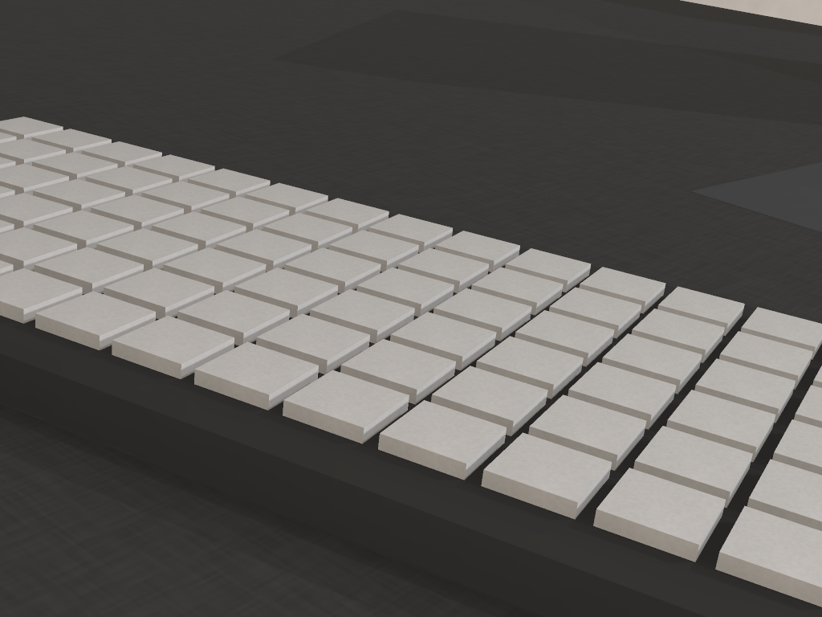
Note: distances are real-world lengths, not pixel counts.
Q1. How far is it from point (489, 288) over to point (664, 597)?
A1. 109 mm.

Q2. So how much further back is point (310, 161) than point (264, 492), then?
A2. 220 mm.

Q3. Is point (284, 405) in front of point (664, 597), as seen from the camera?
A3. No.

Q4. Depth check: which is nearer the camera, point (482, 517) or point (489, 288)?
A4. Point (482, 517).

